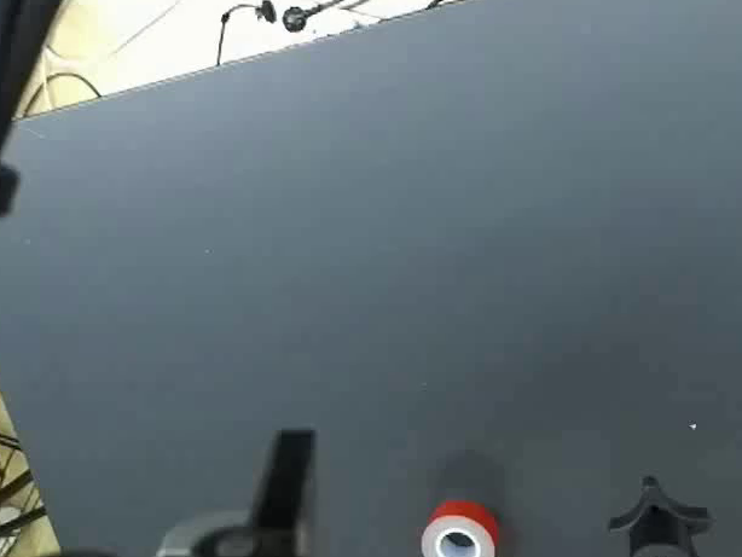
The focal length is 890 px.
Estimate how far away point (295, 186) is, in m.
0.585
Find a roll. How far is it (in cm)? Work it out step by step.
Pixel: (461, 529)
Opposite edges: (422, 540), (496, 540)
Apparent size = 496 - 422 = 74 px
Actual size ≈ 5.2 cm
Depth = focal length · actual size / apparent size = 890 · 5.2 / 74 = 62.5 cm
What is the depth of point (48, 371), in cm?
68.2
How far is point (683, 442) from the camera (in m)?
0.582
